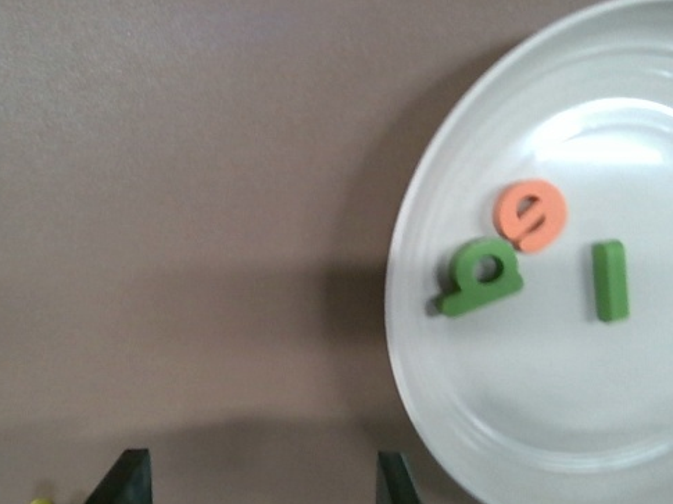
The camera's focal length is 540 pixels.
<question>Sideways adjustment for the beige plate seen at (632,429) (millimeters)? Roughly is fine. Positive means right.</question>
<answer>152</answer>
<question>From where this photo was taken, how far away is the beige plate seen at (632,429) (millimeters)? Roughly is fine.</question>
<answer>226</answer>
